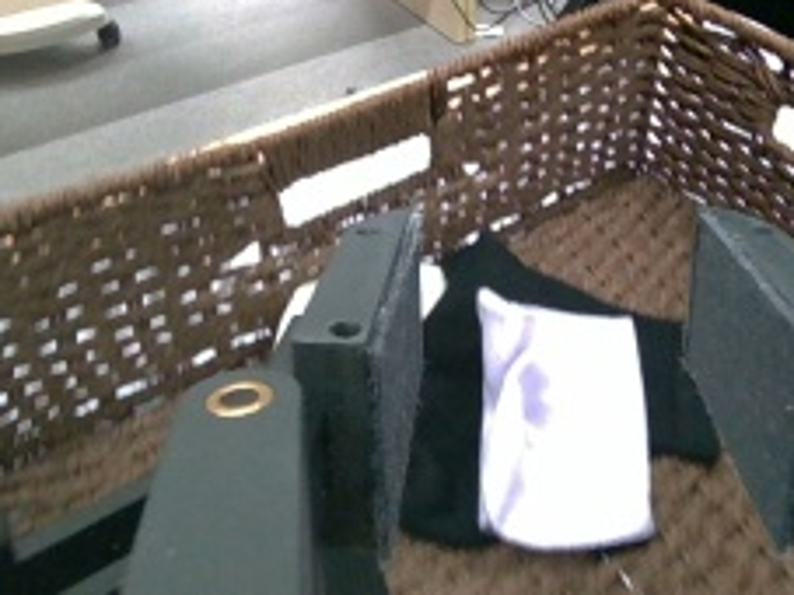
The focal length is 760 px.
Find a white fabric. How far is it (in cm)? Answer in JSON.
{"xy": [564, 449], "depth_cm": 29.0}
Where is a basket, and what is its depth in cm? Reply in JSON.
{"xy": [19, 327], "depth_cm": 28.5}
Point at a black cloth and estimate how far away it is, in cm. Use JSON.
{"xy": [480, 267], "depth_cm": 33.7}
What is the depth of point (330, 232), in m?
0.35
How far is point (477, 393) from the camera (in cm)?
31.9
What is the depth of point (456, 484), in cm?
29.7
